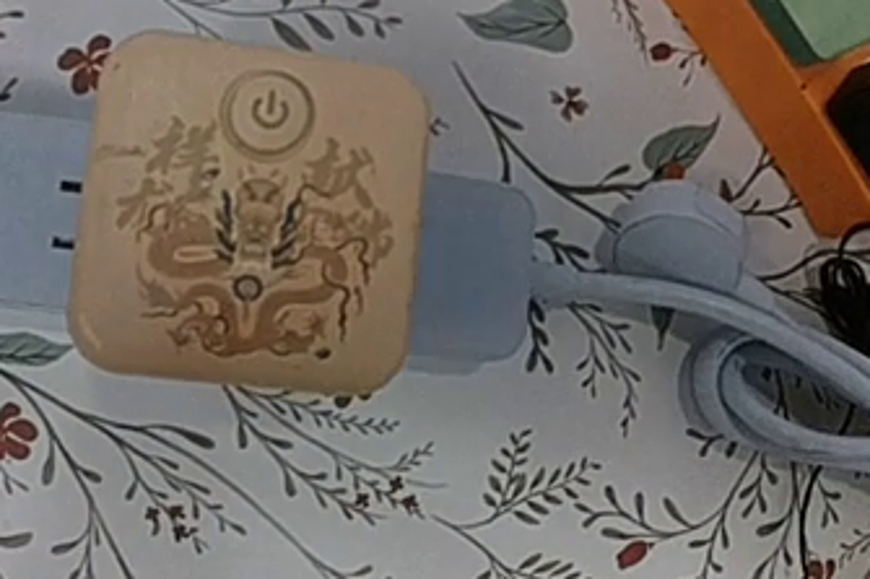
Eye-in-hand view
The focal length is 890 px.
If you covered the half of the photo that does show the beige cube plug adapter, which half would stay visible, left or right?
Answer: right
In a vertically flipped version of this photo, is the beige cube plug adapter on the right or left?
Answer: left
